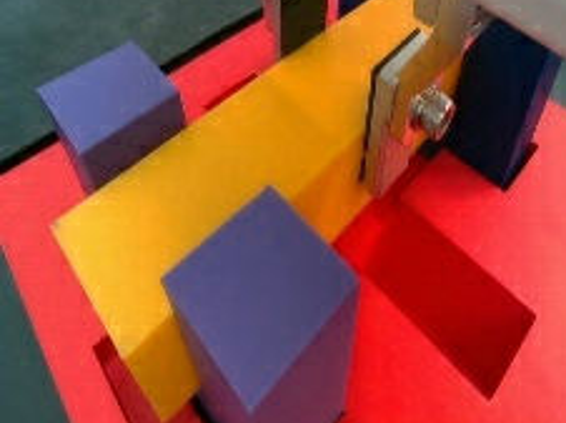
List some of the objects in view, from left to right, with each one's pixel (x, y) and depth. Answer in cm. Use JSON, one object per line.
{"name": "purple block", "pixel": [111, 111], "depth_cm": 11.3}
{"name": "dark blue block", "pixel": [507, 78], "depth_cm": 15.0}

